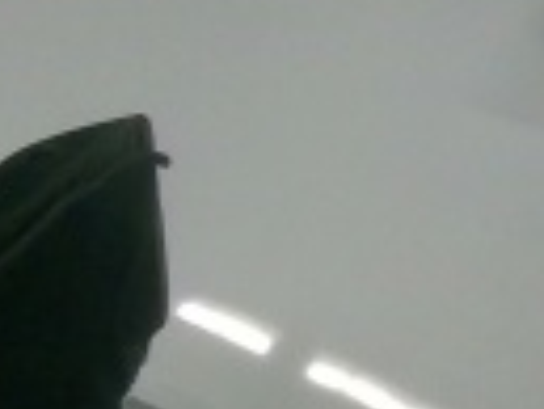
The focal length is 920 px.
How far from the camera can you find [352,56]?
0.834 feet

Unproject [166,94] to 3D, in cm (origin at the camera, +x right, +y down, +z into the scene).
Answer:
(-2.7, -3.0, 26.0)

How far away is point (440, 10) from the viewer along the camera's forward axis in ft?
0.855

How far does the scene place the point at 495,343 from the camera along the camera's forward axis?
7.17 inches

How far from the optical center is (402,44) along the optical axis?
0.253 metres

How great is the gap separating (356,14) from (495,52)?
0.046 m

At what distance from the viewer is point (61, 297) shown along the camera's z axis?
0.076m

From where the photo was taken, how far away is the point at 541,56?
9.30 inches

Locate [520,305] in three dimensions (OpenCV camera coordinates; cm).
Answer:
(5.1, 2.1, 18.6)

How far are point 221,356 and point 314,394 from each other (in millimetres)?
23

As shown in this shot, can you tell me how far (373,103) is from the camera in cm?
23.9

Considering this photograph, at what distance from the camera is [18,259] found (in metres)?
0.072

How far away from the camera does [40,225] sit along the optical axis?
74mm

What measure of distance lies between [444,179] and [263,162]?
0.151ft

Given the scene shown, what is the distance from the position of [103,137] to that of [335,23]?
0.190 metres

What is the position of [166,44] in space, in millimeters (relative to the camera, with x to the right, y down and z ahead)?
(-29, -47, 277)
